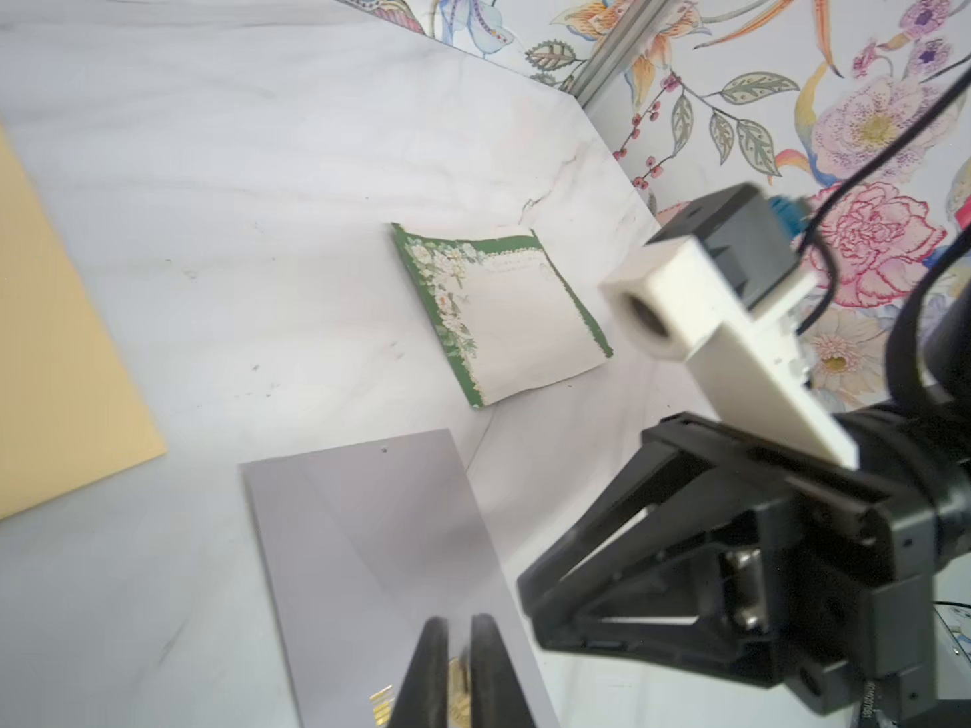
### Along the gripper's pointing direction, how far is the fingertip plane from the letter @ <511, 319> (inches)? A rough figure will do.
10 in

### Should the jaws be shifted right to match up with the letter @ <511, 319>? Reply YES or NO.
YES

